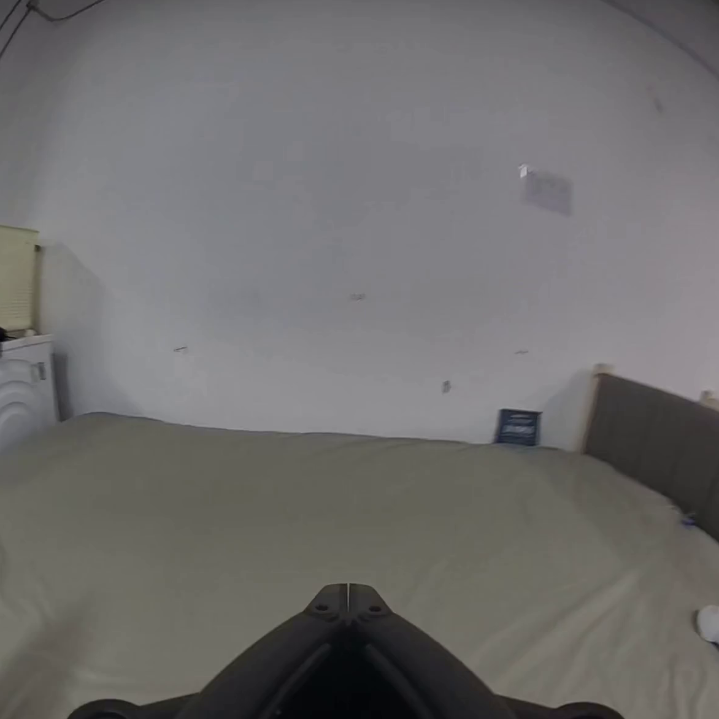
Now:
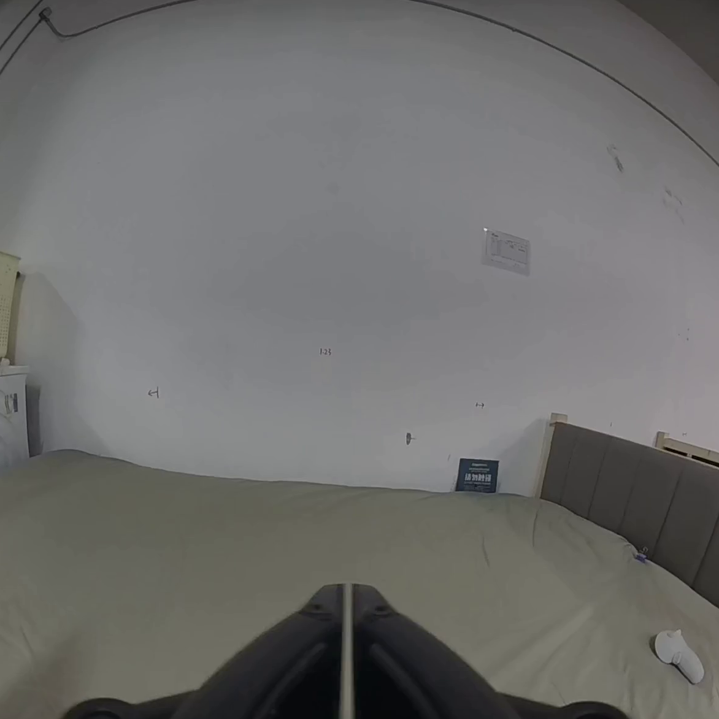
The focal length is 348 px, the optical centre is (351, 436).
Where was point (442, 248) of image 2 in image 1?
[476, 187]
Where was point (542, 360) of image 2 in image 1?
[586, 307]
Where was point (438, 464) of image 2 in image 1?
[477, 414]
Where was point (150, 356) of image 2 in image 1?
[175, 313]
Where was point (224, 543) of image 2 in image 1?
[250, 497]
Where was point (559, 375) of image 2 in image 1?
[604, 324]
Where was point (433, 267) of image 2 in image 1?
[467, 207]
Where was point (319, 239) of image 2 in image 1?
[343, 182]
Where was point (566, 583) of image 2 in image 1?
[610, 546]
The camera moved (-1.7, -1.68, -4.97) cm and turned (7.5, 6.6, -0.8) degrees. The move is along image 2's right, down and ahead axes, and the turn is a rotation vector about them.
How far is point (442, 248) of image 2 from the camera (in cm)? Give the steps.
In image 1: (476, 187)
Lens distortion: too large to triangulate
Depth: about 117.2 cm
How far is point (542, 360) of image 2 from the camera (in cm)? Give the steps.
In image 1: (586, 307)
Lens distortion: too large to triangulate
Depth: about 128.4 cm
